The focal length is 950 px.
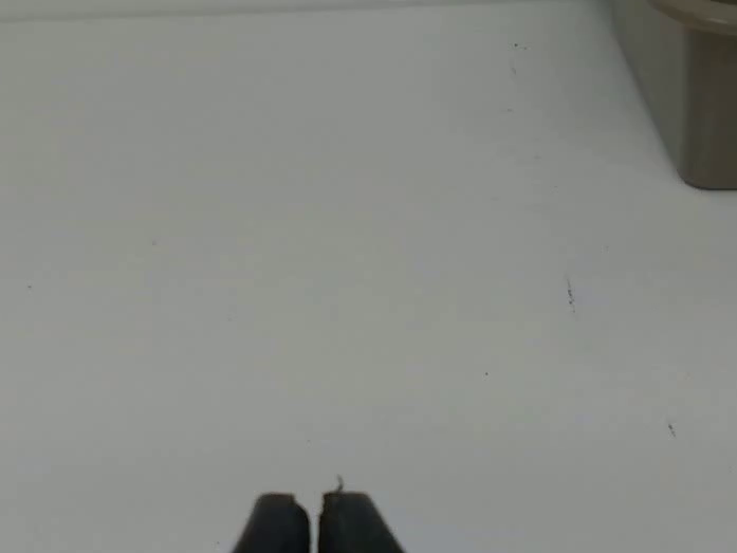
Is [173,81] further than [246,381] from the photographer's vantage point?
Yes

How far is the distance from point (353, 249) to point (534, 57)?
0.625 feet

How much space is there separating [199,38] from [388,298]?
24.1 cm

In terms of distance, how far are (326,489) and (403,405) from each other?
4.3cm

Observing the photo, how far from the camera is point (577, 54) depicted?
1.686ft

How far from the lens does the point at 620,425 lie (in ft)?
1.018

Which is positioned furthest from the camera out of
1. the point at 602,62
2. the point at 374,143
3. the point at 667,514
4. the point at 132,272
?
the point at 602,62

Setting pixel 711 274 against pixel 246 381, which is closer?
pixel 246 381

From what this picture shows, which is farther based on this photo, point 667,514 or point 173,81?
point 173,81

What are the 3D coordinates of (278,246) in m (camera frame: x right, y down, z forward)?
(-0.036, -0.012, 0.379)

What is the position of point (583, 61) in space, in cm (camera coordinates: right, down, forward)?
(10.9, -10.9, 50.7)

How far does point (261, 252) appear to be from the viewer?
1.234 feet

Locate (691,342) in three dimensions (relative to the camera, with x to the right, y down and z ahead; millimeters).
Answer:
(111, 23, 341)

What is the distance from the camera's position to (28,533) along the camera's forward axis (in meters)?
0.269

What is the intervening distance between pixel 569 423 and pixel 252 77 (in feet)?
0.867

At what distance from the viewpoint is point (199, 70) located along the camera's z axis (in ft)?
1.627

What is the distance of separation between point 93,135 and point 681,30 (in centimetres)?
25.4

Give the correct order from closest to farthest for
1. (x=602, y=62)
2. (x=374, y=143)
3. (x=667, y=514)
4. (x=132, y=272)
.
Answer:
(x=667, y=514)
(x=132, y=272)
(x=374, y=143)
(x=602, y=62)

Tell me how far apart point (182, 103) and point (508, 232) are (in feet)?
0.589

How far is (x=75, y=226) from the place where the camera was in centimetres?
38.6

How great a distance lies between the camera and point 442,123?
0.457 m

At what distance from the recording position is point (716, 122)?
377 millimetres

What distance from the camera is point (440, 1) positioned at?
561mm
